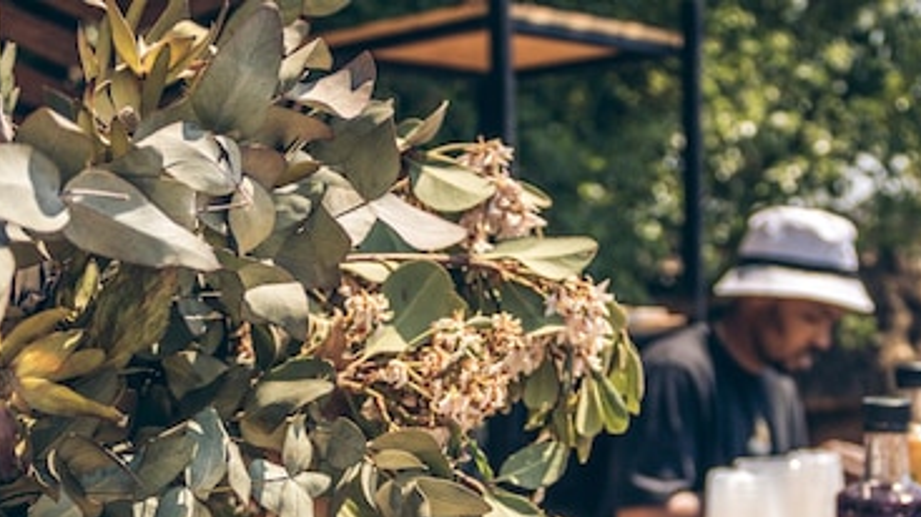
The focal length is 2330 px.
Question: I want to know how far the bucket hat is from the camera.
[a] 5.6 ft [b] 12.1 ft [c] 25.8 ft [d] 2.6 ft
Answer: b

